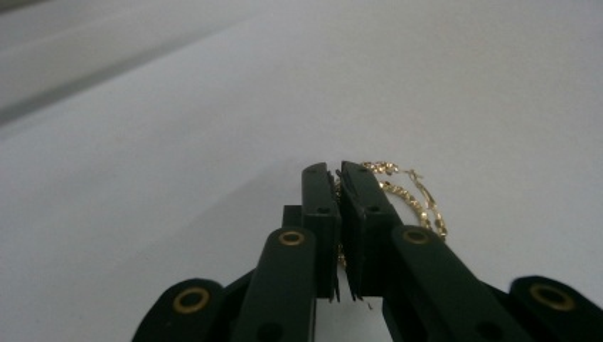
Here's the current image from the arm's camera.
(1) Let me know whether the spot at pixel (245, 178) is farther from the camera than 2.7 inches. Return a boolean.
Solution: True
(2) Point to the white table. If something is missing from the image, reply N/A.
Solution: (177, 128)
